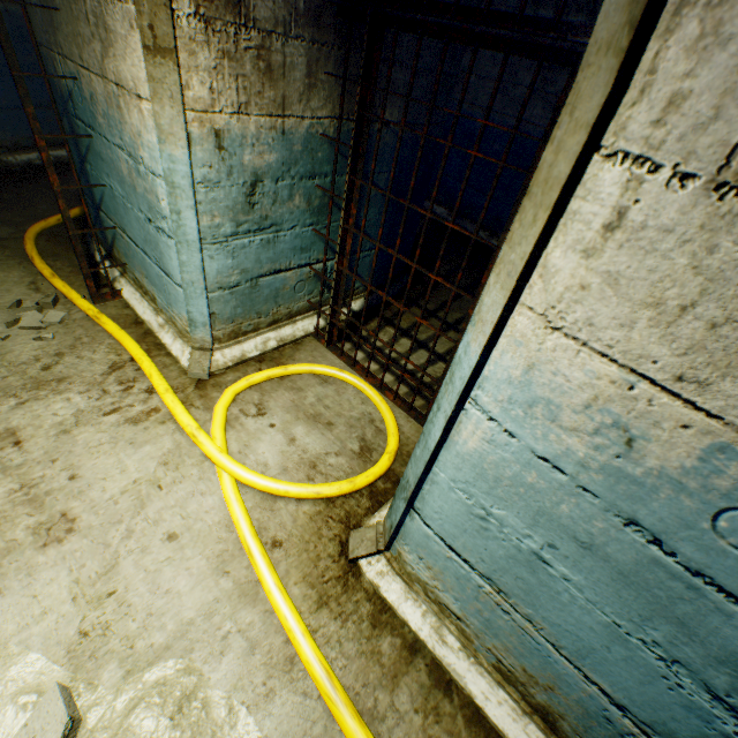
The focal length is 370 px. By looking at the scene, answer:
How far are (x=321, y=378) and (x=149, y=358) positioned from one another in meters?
1.22

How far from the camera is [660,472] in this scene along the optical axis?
0.79 m

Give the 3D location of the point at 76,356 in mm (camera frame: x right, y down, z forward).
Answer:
(-2053, -85, 2592)

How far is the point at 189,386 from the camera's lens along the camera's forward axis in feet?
8.45

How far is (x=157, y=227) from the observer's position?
2252 mm

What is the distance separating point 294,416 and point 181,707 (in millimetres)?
1508

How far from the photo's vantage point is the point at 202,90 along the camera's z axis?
68.3 inches

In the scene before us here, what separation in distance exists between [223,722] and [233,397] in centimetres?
166

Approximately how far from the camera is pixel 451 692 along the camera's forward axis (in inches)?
62.5

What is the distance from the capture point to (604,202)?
2.24 ft

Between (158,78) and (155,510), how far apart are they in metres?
2.06

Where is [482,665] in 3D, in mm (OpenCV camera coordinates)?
(478, 1249, 1552)

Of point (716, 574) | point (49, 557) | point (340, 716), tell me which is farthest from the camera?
point (49, 557)

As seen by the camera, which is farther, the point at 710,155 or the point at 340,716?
the point at 340,716

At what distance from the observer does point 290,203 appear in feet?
7.98

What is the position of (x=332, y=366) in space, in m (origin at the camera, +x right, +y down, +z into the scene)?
(-0.30, -0.02, 3.00)

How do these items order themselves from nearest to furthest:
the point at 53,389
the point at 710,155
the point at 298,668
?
the point at 710,155
the point at 298,668
the point at 53,389

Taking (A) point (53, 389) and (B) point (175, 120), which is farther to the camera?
(A) point (53, 389)

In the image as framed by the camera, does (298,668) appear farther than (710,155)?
Yes

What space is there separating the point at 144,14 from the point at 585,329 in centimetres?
207

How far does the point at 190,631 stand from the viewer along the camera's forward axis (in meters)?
1.58

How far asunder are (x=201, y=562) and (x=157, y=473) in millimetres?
588

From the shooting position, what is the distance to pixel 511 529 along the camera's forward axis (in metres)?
1.16
